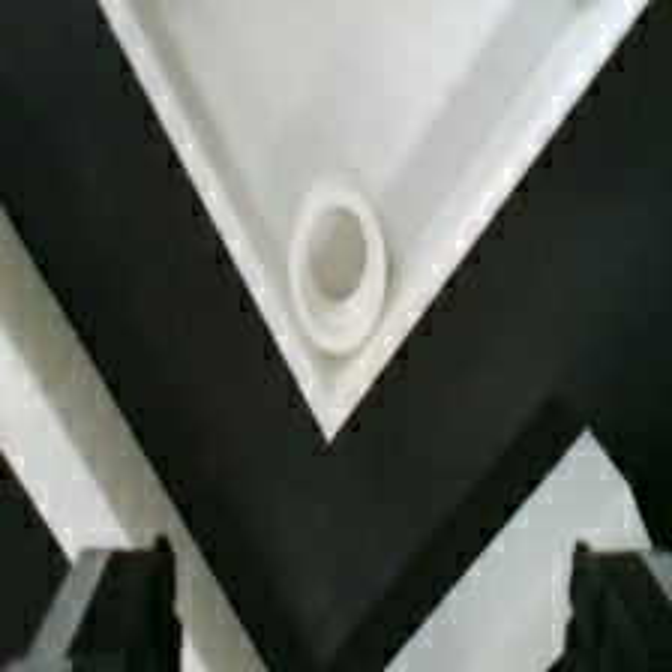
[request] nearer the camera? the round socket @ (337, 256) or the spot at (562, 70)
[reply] Should be the spot at (562, 70).
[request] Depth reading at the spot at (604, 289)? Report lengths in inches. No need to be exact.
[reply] Depth: 8 in.
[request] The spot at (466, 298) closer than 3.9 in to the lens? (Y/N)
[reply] N.
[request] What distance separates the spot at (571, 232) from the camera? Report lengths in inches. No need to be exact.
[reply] The camera is 7 in from the spot at (571, 232).
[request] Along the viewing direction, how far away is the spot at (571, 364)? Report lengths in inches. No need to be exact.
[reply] 8 in from the camera.
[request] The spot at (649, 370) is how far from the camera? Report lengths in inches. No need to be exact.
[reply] It's roughly 8 in from the lens.
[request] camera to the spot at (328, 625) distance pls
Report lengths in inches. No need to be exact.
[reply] That's 8 in.
